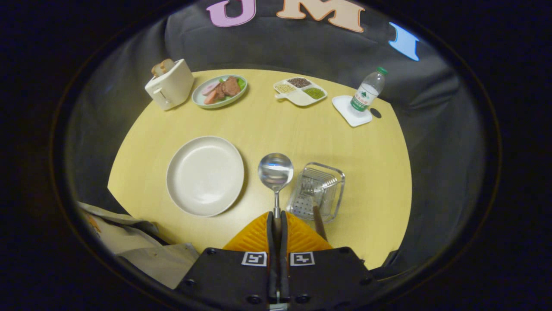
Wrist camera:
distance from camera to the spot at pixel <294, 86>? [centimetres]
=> I'd say 44.1 cm.
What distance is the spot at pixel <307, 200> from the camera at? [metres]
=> It's about 0.295 m away.
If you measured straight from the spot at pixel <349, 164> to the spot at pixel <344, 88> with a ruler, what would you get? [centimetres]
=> I'd say 40.3 cm.
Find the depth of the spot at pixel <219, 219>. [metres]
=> About 0.286 m.
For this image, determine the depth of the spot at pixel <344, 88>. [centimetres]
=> The camera is 47.9 cm from the spot at pixel <344, 88>.
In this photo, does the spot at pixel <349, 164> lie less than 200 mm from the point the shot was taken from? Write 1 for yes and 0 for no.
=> 0
